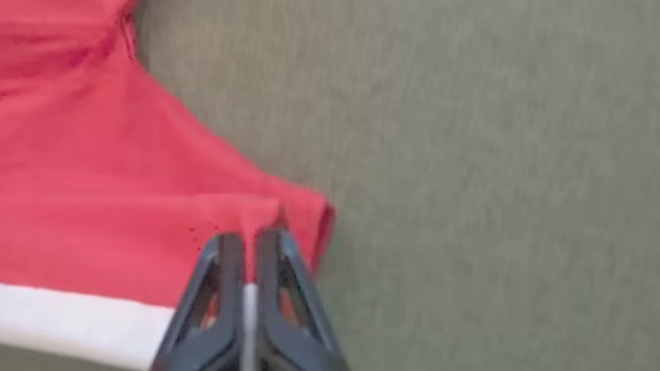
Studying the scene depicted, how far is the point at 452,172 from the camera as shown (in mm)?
225

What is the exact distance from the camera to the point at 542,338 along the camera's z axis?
219mm

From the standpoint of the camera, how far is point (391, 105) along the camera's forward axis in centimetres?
22.9

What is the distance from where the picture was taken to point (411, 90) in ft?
0.751

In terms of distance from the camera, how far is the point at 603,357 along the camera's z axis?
21.7 cm

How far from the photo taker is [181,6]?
24.0cm

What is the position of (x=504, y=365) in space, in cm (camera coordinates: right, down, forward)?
(5.9, 6.2, 22.0)

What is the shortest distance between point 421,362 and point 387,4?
0.427 ft

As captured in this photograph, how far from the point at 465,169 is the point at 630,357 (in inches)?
3.19

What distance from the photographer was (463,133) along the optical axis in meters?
0.226

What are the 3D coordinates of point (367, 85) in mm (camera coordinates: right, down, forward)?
(13, -37, 231)

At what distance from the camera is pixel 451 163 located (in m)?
0.225

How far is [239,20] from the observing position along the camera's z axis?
238mm

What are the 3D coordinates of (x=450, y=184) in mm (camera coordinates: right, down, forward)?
(41, 0, 225)

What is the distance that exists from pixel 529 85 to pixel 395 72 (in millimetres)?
46
